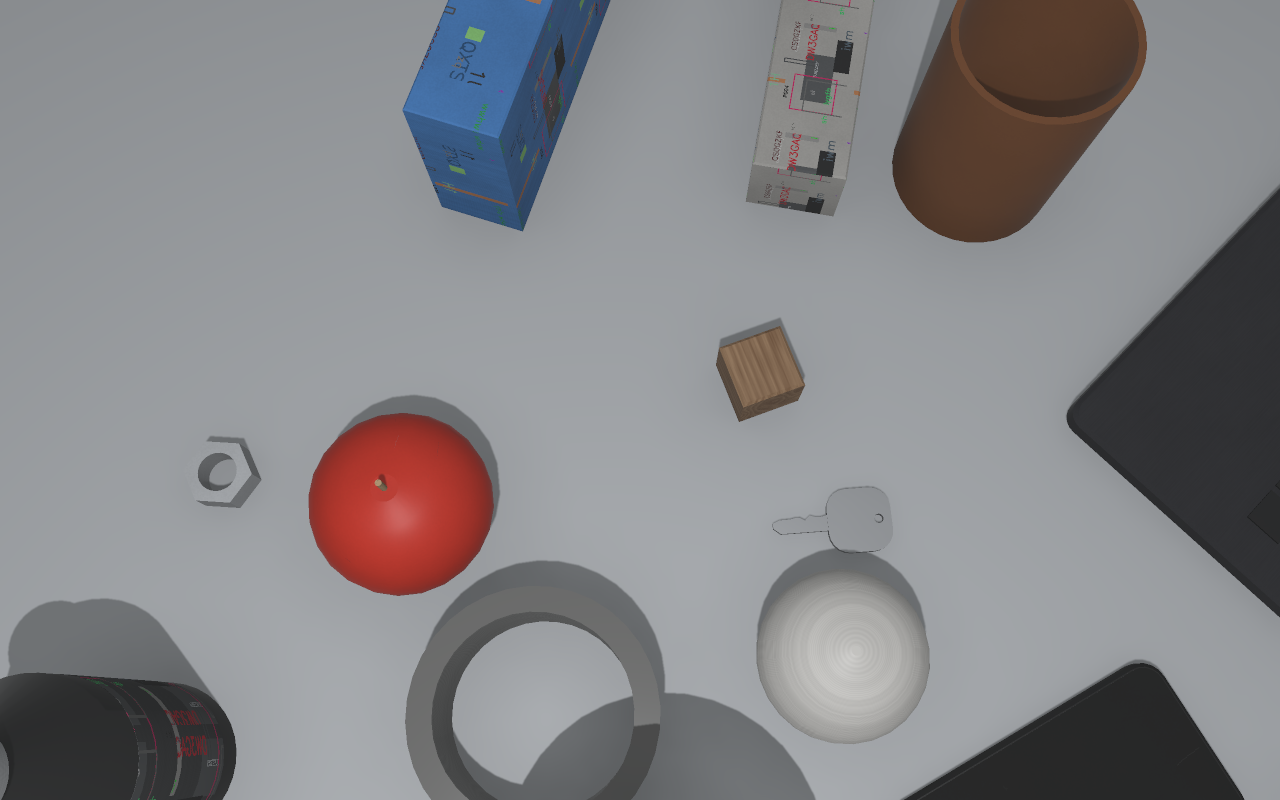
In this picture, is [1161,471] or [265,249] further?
[265,249]

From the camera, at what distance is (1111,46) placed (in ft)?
1.534

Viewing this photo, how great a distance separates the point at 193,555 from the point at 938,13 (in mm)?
425

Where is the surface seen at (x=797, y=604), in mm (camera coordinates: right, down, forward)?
(59, 77, 449)

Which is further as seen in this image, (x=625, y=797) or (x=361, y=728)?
(x=361, y=728)

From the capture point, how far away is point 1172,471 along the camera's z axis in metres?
0.503

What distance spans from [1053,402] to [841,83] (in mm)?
168

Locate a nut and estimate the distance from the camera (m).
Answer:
(208, 462), 0.512 m

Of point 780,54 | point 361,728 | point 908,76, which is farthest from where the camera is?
point 908,76

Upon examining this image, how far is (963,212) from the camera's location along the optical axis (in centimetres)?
51.7

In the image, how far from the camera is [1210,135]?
55.6 cm

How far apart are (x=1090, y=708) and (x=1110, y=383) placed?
5.41 inches

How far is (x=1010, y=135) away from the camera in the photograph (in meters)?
0.449

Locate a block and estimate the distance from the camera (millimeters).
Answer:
(759,373), 499 millimeters

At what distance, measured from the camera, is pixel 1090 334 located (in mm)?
532

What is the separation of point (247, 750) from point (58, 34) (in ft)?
1.159

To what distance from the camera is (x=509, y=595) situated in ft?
1.498

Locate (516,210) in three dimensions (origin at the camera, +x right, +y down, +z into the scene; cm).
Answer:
(-5.4, -8.3, 52.4)

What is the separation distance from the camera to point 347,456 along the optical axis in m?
0.456
